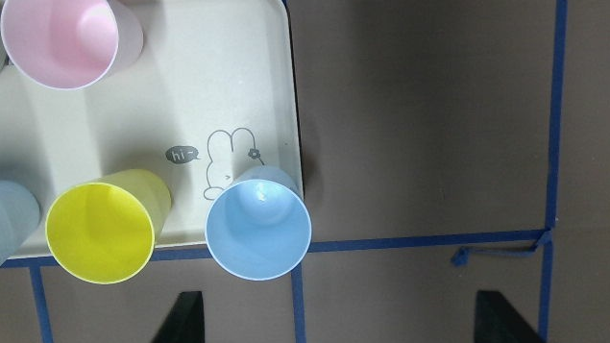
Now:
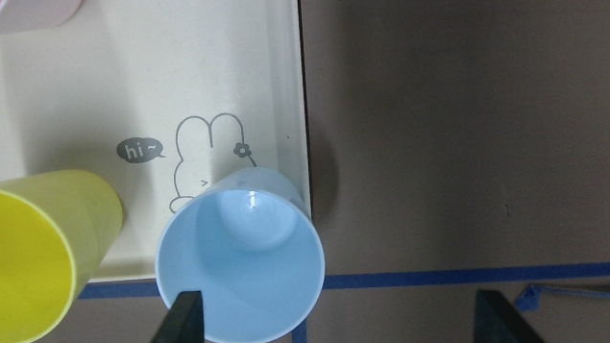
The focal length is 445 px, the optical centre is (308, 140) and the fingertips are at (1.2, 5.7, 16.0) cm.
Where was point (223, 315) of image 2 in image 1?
[246, 263]
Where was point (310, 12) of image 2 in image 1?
[300, 56]
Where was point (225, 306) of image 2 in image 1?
[247, 258]
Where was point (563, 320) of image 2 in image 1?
[486, 272]
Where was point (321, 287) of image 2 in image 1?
[309, 245]
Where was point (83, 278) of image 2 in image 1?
[156, 240]
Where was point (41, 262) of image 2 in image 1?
[119, 233]
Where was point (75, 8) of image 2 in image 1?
[137, 56]
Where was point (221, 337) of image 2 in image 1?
[245, 275]
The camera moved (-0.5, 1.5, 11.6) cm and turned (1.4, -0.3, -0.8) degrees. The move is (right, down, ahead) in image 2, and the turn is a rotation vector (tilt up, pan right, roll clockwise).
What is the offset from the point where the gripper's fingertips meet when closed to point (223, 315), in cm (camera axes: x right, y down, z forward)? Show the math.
Same point in image 1: (246, 263)
Lens distortion: small
Corrected for the turn = (246, 263) rotated by (-1.4, 0.3, 0.8) degrees = (246, 274)
Shift in y = 274 - 315 = -41 px
Pixels from centre = 274 - 140 = 134 px
Depth = (focal length · move down - pixels from centre · move ahead) / shift = (445 · 1.5 - 134 · 11.6) / (-41) = (667.5 - 1554.4) / (-41) = -886.9 / (-41) = 21.6 cm
Right of the camera = (x - centre x) · depth / focal length = (223 - 308) · 21.6 / 445 = -4.1 cm
Down from the camera = (y - centre y) · depth / focal length = (315 - 140) · 21.6 / 445 = 8.5 cm
From the fingertips = (right, down, depth) - fingertips = (-4.1, 8.5, 21.6) - (1.2, 5.7, 16.0) = (-5.3, 2.8, 5.6) cm
Is that point where the fingertips would close? no
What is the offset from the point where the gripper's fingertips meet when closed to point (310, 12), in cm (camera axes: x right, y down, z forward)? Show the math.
Same point in image 1: (300, 56)
Lens distortion: small
Corrected for the turn = (300, 56) rotated by (-1.4, 0.3, 0.8) degrees = (303, 67)
Shift in y = 67 - 12 = 55 px
Pixels from centre = 67 - 140 = -73 px
Depth = (focal length · move down - pixels from centre · move ahead) / shift = (445 · 1.5 - (-73) · 11.6) / 55 = (667.5 - (-846.8)) / 55 = 1514.3 / 55 = 27.5 cm
Right of the camera = (x - centre x) · depth / focal length = (310 - 308) · 27.5 / 445 = 0.1 cm
Down from the camera = (y - centre y) · depth / focal length = (12 - 140) · 27.5 / 445 = -7.9 cm
From the fingertips = (right, down, depth) - fingertips = (0.1, -7.9, 27.5) - (1.2, 5.7, 16.0) = (-1.1, -13.6, 11.5) cm
Is that point where the fingertips would close? no
